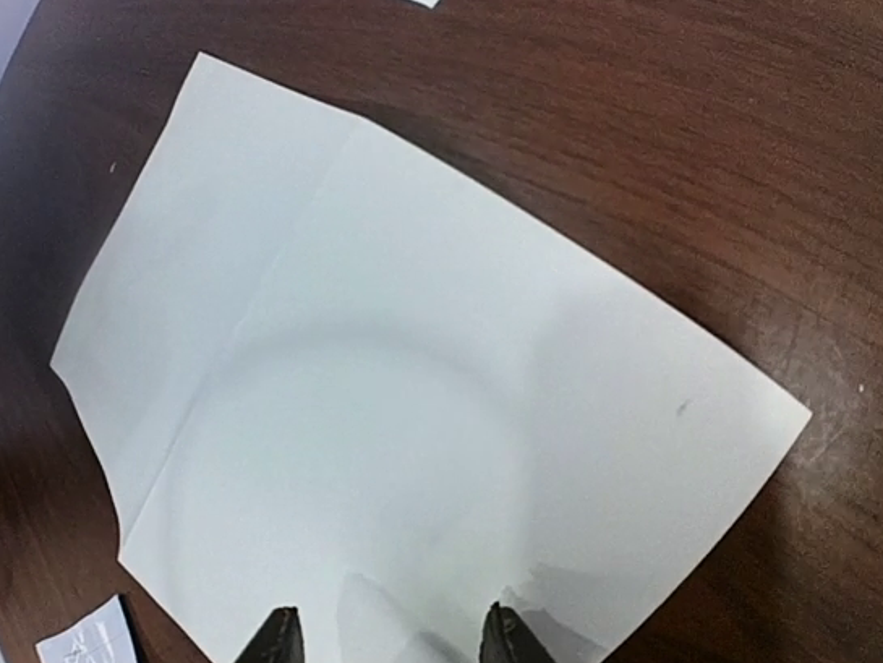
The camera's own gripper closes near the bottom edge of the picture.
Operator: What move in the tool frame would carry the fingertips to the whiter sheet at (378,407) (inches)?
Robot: 0.1 inches to the left, 1.1 inches up, 1.5 inches forward.
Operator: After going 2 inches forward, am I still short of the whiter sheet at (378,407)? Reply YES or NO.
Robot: NO.
